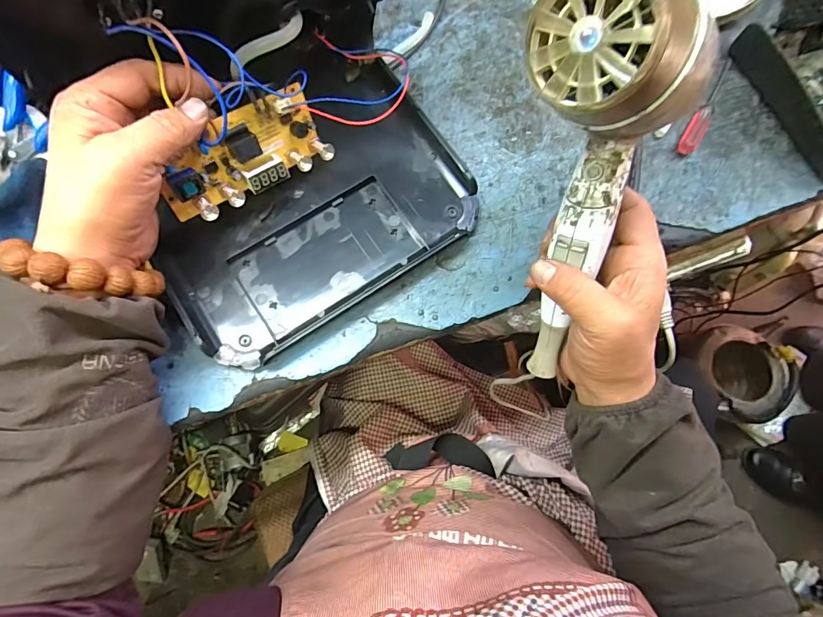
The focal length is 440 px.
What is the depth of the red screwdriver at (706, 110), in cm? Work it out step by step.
Opposite edges: (731, 61), (678, 156)
True span across the line of sight ≈ 10.2 cm
Apparent span = √((731 − 678)² + (156 − 61)²) = 109 px
Distance = focal length × true span ÷ apparent span = 440 × 10.2 ÷ 109 = 41.2 cm
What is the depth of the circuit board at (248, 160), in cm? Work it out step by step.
Opposite edges: (161, 193), (312, 115)
True span across the line of sight ≈ 12.7 cm
Apparent span = √((312 − 161)² + (193 − 115)²) = 170 px
Distance = focal length × true span ÷ apparent span = 440 × 12.7 ÷ 170 = 32.9 cm
